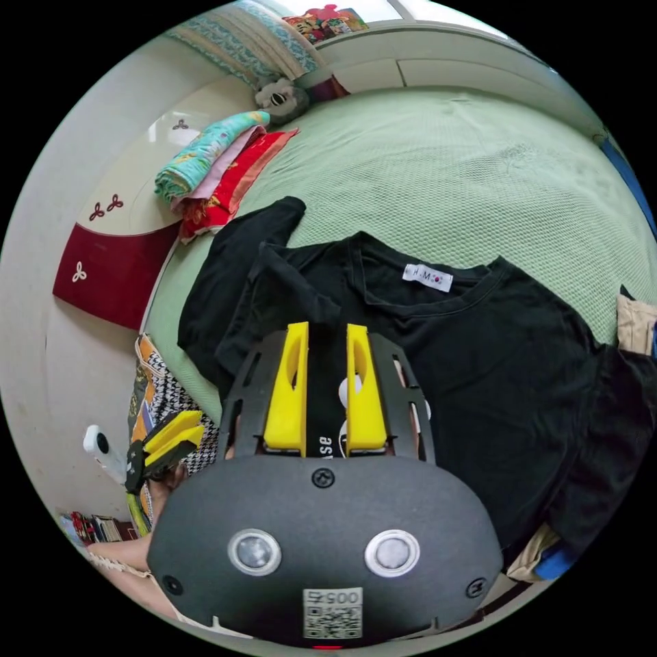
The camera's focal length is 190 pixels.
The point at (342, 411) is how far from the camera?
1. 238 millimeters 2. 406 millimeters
1
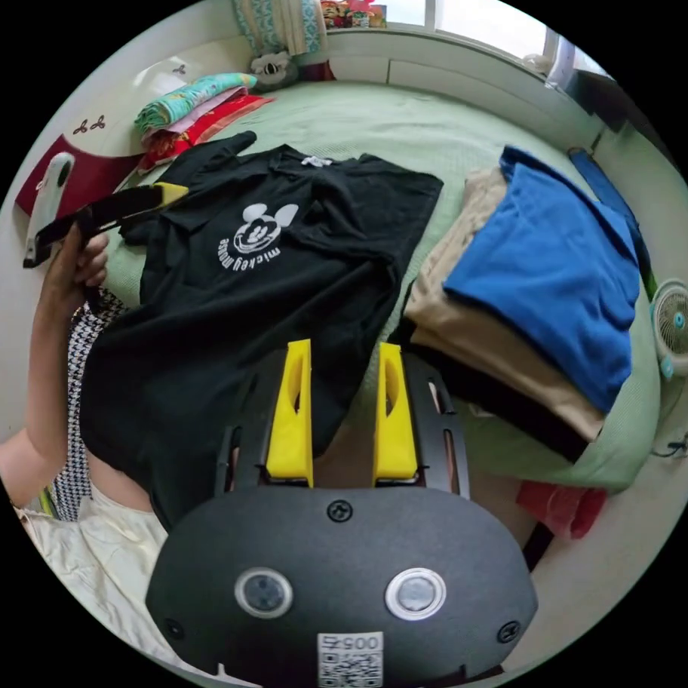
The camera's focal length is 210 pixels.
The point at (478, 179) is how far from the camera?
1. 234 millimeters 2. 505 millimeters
1
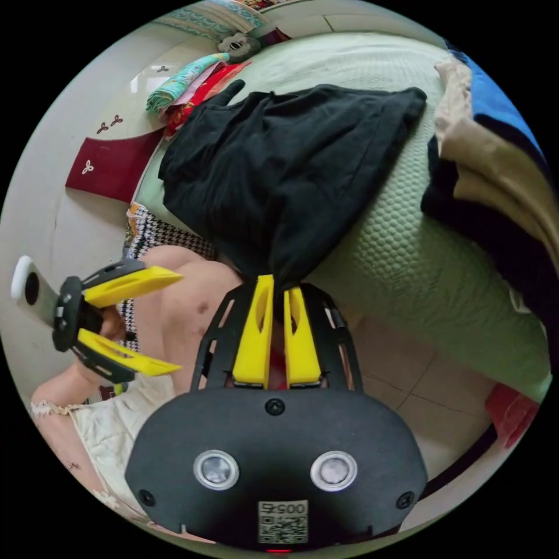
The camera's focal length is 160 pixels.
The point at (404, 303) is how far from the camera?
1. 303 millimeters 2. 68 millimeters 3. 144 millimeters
3
